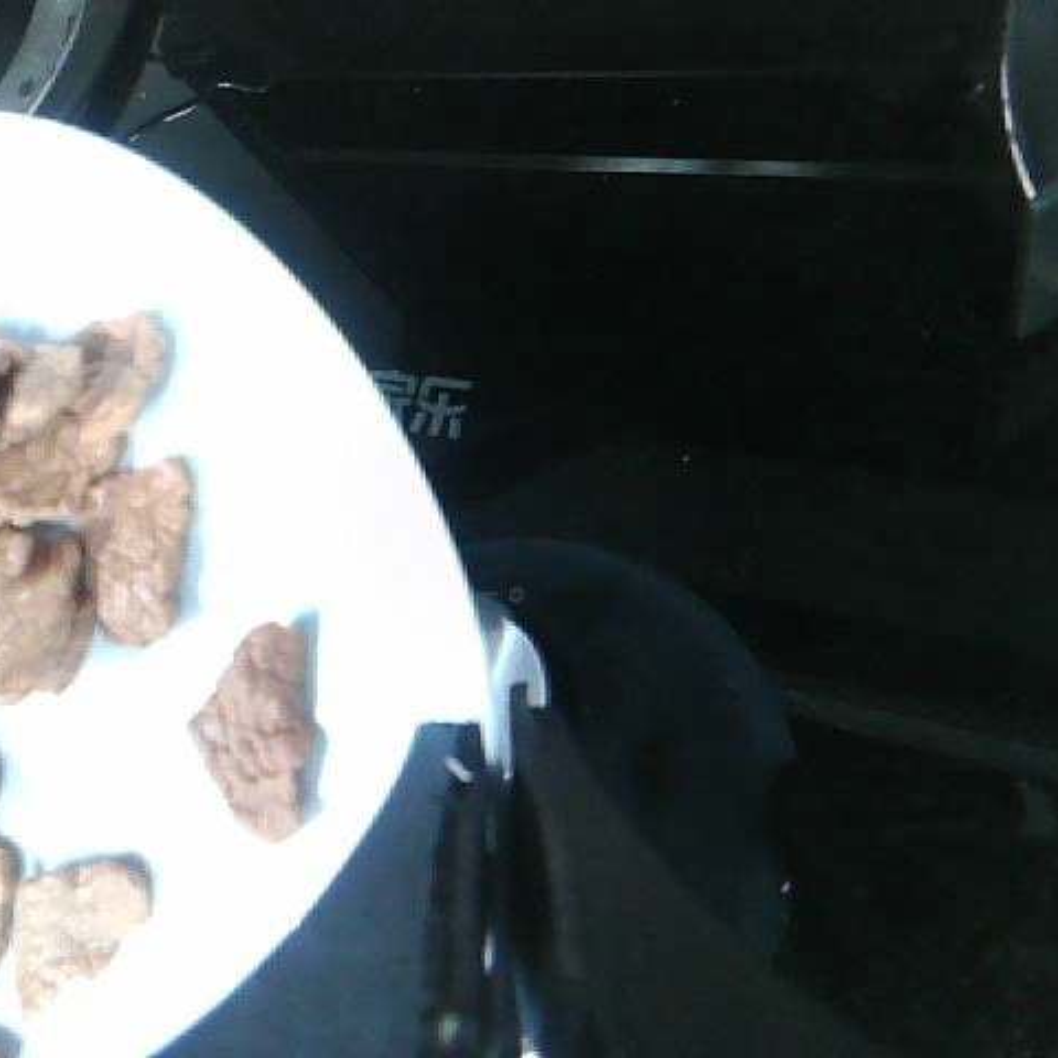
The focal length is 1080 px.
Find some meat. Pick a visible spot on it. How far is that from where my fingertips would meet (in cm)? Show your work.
Where the fingertips would meet: pixel (501, 801), depth ≈ 11.7 cm
Meat: pixel (252, 732), depth ≈ 13.1 cm
Forward = object depth - fingertip depth = 13.1 - 11.7 = 1.4 cm
Right of the fingertips ≈ -3.0 cm
Down from the fingertips ≈ -0.4 cm
Distance = sqrt(forward^2 + right^2 + down^2) = sqrt(1.4^2 + (-3.0)^2 + (-0.4)^2) = 3.3 cm
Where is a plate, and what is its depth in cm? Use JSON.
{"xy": [42, 225], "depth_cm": 12.9}
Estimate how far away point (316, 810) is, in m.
0.129
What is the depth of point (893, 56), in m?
0.242
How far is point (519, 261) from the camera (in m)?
0.263
